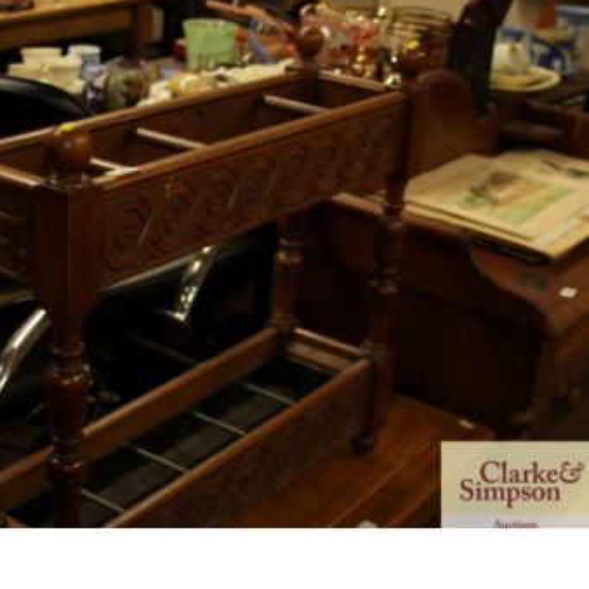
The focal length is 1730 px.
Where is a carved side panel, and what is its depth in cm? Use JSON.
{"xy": [245, 190], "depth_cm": 285.3}
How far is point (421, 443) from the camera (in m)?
3.65
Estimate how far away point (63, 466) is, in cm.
279.6
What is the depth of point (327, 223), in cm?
380.1
